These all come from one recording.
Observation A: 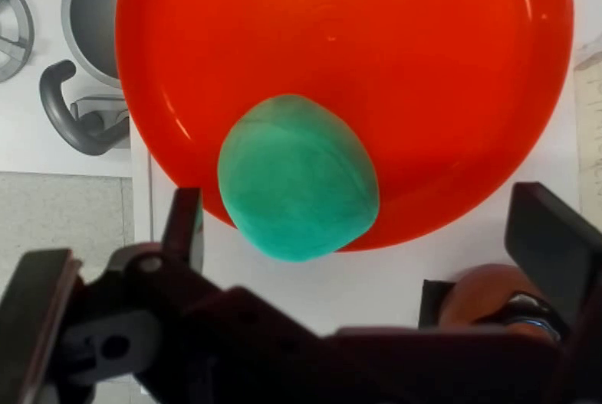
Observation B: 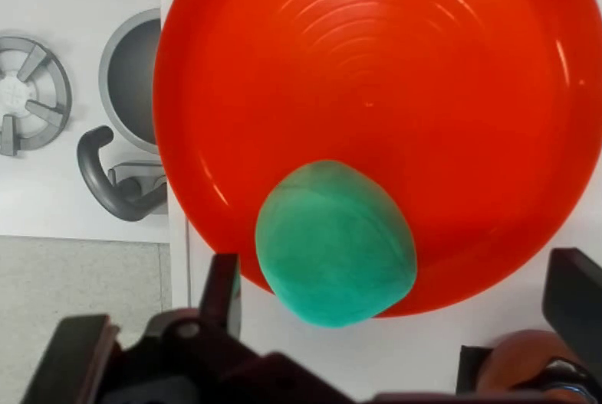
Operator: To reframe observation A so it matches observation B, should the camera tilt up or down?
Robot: Up.
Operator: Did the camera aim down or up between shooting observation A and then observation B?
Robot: Up.
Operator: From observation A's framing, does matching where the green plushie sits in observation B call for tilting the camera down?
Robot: No.
